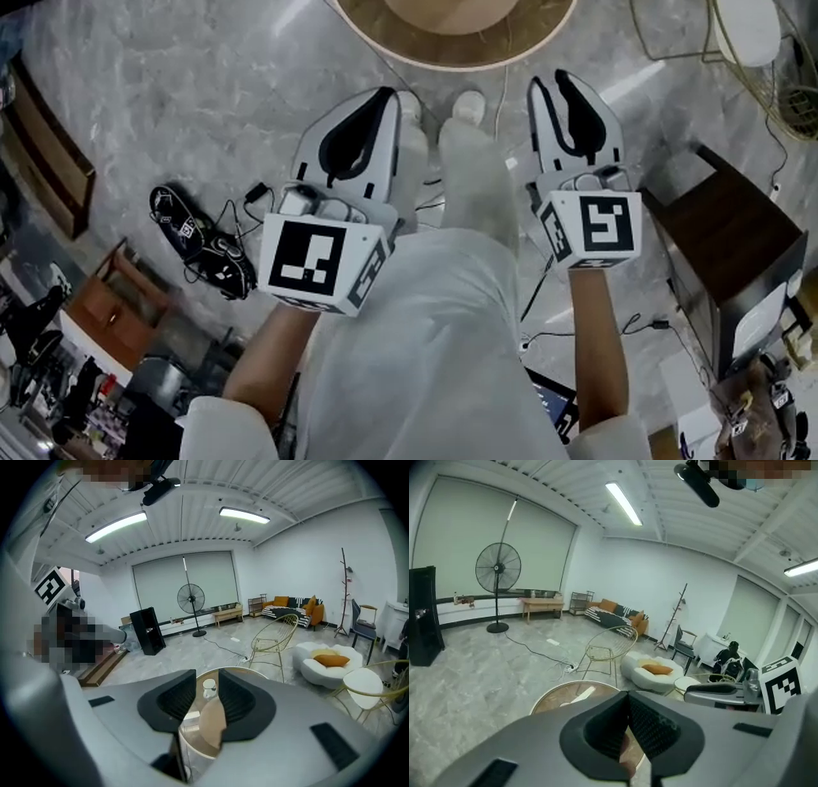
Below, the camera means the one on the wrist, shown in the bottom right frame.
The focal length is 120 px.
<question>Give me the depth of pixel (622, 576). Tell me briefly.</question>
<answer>Pixel (622, 576) sits about 11.5ft away.</answer>
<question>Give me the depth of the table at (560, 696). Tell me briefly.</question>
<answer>The table at (560, 696) sits about 2.0ft away.</answer>
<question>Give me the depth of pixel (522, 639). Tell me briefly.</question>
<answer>Pixel (522, 639) sits about 5.6ft away.</answer>
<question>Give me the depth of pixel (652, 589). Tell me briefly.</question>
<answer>Pixel (652, 589) sits about 10.3ft away.</answer>
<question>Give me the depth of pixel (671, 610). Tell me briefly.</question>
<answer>Pixel (671, 610) sits about 9.7ft away.</answer>
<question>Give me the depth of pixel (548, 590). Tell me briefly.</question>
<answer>Pixel (548, 590) sits about 10.2ft away.</answer>
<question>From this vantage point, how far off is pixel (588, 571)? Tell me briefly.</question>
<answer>Somewhere near 12.4ft.</answer>
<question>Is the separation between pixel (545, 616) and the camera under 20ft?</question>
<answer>Yes</answer>
